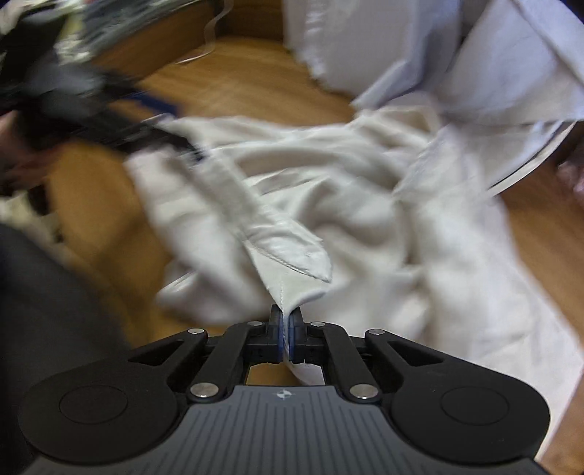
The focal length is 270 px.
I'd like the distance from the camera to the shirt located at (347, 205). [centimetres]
around 25.5 centimetres
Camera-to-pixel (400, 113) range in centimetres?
around 31.5 centimetres
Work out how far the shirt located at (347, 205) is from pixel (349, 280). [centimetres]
around 7.4 centimetres
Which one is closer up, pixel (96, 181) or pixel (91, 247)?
pixel (91, 247)
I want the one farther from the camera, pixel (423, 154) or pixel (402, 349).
pixel (423, 154)
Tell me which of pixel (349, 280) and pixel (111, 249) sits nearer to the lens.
pixel (349, 280)
